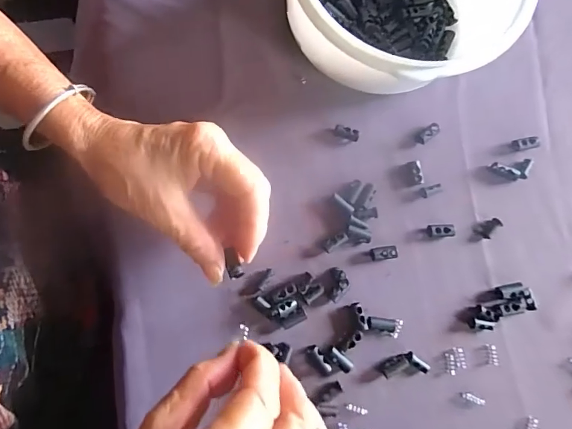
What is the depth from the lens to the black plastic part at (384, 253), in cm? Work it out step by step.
Opposite edges: (367, 256), (397, 251)
Physical size across the line of sight ≈ 2.2 cm
Size in pixels = √((397 - 367)² + (256 - 251)²) = 30 px
Focal length ≈ 410 px
Depth = focal length × physical size / size in pixels = 410 × 2.2 / 30 = 30.1 cm
